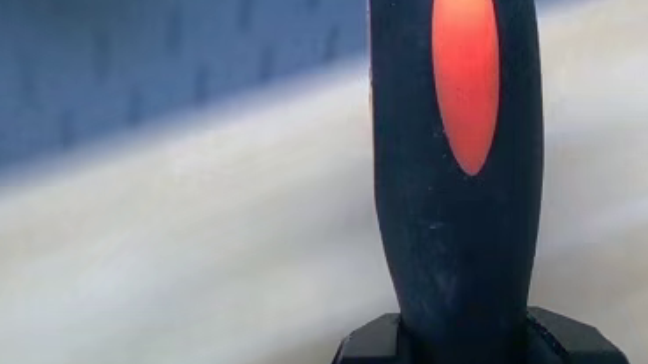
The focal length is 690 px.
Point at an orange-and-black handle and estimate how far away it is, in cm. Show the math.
Position in the image: (453, 16)
Endpoints: (377, 186), (541, 180)
Size in pixels = sqrt((541 - 377)^2 + (186 - 180)^2) = 164 px
Physical size: about 2.2 cm
Distance = focal length * physical size / size in pixels = 690 * 2.2 / 164 = 9.3 cm
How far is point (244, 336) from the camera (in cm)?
20.9
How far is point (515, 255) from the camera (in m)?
0.088
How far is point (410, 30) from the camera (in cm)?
8.7
